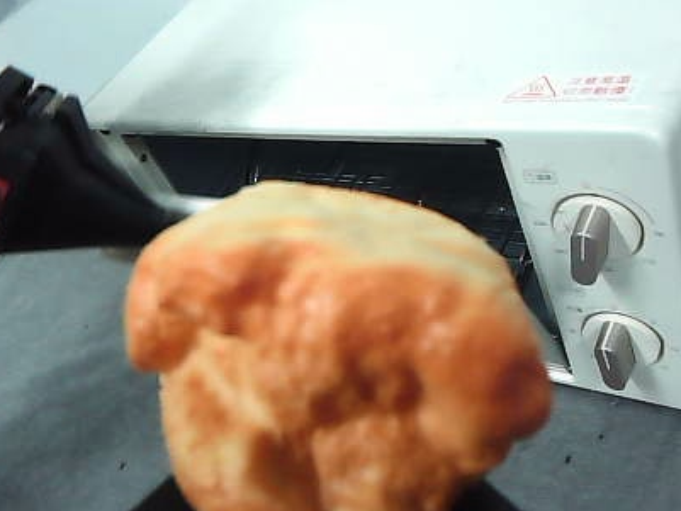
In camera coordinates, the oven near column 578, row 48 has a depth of 0.325 m.
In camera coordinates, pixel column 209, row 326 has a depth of 0.080 m.
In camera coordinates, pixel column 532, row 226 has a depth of 0.339 m.
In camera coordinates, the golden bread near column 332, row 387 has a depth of 0.077 m.
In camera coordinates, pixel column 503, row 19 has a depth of 0.366 m.
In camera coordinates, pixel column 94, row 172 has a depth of 0.378 m.
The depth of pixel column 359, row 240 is 0.088 m.
